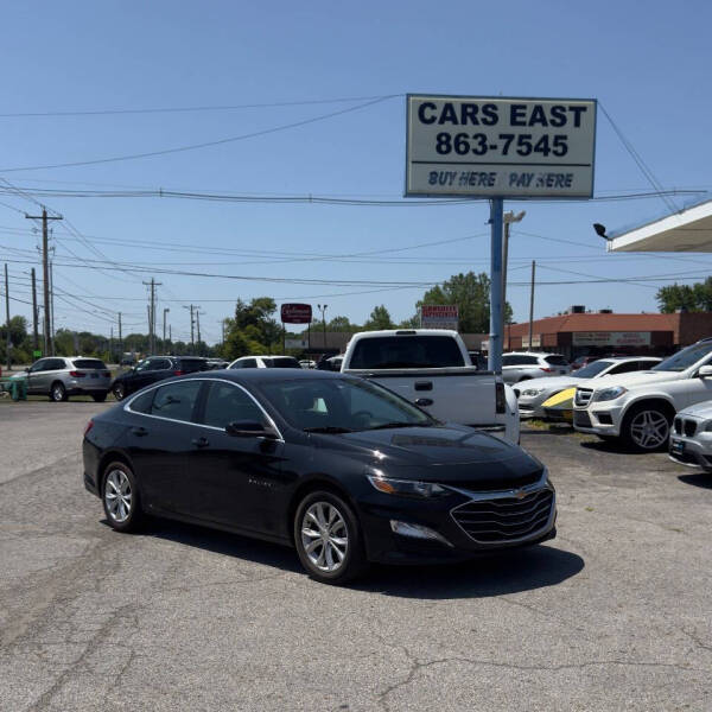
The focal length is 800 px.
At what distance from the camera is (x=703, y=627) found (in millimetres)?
4855

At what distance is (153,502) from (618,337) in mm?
53925

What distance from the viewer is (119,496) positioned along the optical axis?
7.58m

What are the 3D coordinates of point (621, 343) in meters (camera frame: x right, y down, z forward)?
(18.79, -0.88, 57.03)

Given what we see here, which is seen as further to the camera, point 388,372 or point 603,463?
point 603,463

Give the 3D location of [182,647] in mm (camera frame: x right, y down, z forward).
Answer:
(-992, 1663, 4594)

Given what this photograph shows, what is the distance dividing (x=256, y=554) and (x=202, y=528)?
47.1 inches

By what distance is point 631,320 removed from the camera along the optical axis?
6016 cm

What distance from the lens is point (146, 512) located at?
730cm

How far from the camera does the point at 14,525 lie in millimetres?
7918

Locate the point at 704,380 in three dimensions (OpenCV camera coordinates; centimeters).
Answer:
(560, 39, 1295)

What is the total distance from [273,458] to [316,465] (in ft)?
1.55

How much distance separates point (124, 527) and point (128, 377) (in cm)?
2407

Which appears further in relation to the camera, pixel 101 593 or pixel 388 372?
pixel 388 372

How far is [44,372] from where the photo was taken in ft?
103

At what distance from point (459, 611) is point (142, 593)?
2206 millimetres

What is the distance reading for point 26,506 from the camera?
8.88m

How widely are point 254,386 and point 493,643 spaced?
3080 millimetres

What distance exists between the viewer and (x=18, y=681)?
13.6 feet

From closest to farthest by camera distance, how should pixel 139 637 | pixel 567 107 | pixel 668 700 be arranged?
pixel 668 700
pixel 139 637
pixel 567 107

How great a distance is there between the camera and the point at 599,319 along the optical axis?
6059 cm

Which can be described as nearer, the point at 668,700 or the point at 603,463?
the point at 668,700

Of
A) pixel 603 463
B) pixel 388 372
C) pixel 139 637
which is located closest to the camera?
pixel 139 637
